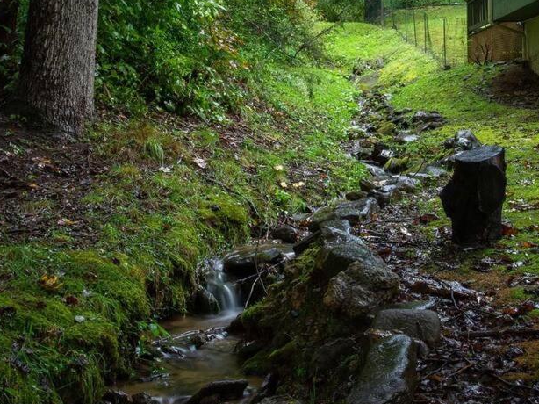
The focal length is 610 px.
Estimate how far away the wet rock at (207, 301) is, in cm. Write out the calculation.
Opposite edges: (192, 303), (219, 303)
Real size ≈ 24.5 cm
Size in the image = 219 - 192 = 27 px
Distance from the camera = focal length · real size / size in the image = 610 · 24.5 / 27 = 553.5 cm
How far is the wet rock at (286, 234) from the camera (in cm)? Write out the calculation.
Opposite edges: (271, 234), (298, 234)
Real size ≈ 30.7 cm
Size in the image = 298 - 271 = 27 px
Distance from the camera = focal length · real size / size in the image = 610 · 30.7 / 27 = 693.6 cm
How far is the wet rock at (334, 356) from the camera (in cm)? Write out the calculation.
Opposite edges: (314, 370), (354, 338)
Real size ≈ 31.8 cm
Size in the image = √((354 - 314)² + (370 - 338)²) = 51 px
Distance from the camera = focal length · real size / size in the image = 610 · 31.8 / 51 = 380.4 cm
